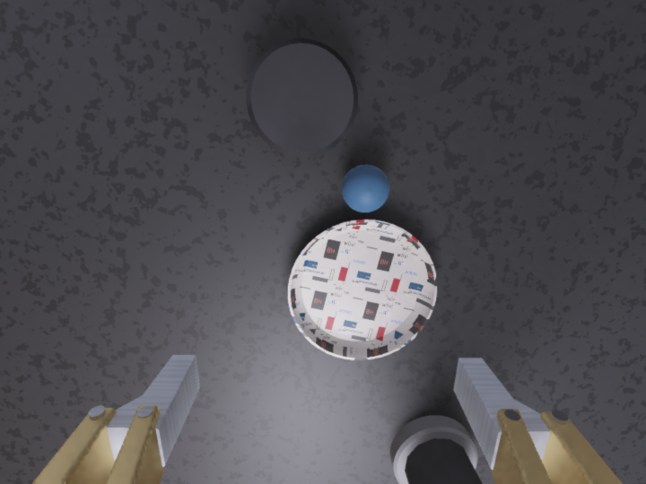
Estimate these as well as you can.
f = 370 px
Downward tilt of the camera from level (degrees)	75
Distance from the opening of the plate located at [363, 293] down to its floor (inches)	0.5
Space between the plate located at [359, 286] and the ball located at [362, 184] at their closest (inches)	0.3
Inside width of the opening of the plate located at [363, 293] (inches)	5.2
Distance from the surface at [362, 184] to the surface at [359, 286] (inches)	4.1
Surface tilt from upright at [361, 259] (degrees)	90
